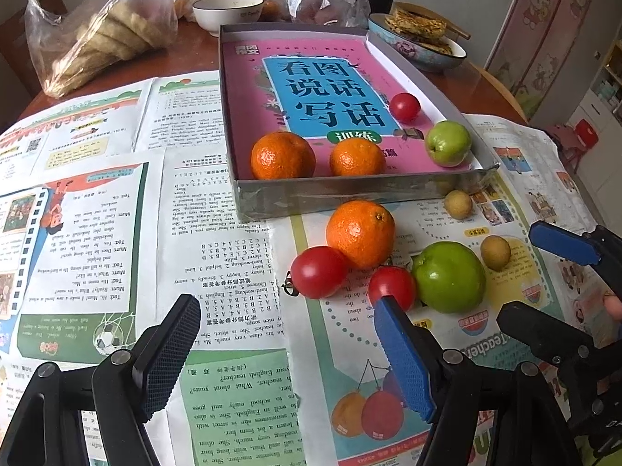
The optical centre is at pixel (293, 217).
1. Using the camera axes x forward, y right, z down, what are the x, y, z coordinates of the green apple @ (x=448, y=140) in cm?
[20.2, 13.1, -6.9]
